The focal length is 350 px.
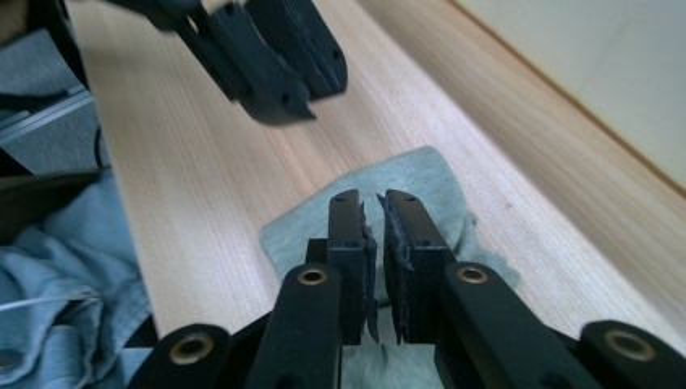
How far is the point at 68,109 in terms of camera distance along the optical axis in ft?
3.454

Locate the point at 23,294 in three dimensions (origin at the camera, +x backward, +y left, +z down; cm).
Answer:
(-19.7, 18.0, 5.6)

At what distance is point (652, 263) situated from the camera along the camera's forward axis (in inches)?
5.41

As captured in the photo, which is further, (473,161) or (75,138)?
(75,138)

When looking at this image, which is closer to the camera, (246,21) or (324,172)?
(246,21)

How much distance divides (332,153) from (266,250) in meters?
0.059

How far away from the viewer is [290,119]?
0.110 meters

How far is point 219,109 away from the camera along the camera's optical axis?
203 millimetres

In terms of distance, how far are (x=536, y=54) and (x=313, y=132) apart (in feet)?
0.385

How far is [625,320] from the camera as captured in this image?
0.131m

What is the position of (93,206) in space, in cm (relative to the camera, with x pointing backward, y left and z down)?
(-28.2, 20.1, 1.0)

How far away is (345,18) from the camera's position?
0.218m

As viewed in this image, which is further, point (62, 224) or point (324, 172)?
point (62, 224)

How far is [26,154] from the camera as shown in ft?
3.298

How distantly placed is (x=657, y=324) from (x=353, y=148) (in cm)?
14.1

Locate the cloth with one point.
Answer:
(421,190)

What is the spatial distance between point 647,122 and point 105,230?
33.2cm

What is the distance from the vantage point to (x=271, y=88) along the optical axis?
0.102 metres
